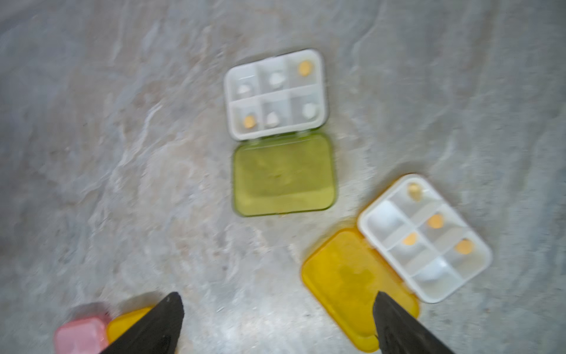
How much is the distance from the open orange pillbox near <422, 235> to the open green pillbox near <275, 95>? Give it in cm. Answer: 18.7
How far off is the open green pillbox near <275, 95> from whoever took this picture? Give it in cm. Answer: 19.8
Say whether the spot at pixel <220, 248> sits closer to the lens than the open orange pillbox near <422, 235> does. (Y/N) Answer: N
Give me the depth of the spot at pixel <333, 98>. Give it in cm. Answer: 20.3
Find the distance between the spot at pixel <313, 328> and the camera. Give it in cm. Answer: 20.9
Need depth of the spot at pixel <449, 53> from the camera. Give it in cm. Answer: 18.2
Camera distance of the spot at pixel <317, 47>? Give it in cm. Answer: 20.5
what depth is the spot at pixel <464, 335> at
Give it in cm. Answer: 18.4
